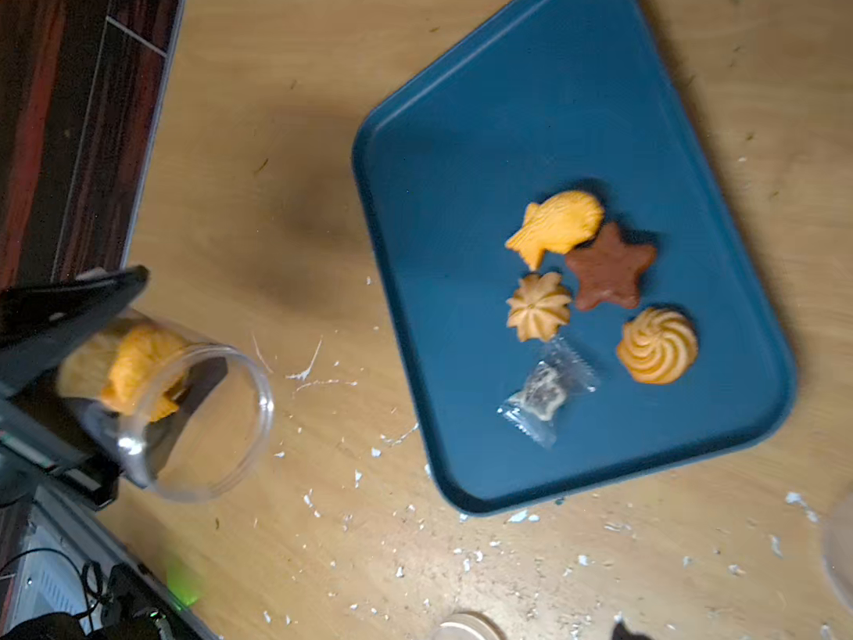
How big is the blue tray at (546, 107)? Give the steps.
Physical size ≈ 30.7 cm
Edges: (456, 45), (637, 474)
Size in pixels = √((637 - 456)² + (474 - 45)²) = 466 px
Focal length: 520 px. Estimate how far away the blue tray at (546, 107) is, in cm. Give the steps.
Depth = focal length × physical size / size in pixels = 520 × 30.7 / 466 = 34.3 cm
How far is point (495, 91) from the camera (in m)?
0.377
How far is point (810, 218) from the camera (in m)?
0.275
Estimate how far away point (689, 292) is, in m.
0.302
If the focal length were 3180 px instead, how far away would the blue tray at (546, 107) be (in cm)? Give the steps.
Depth = focal length × physical size / size in pixels = 3180 × 30.7 / 466 = 209.5 cm
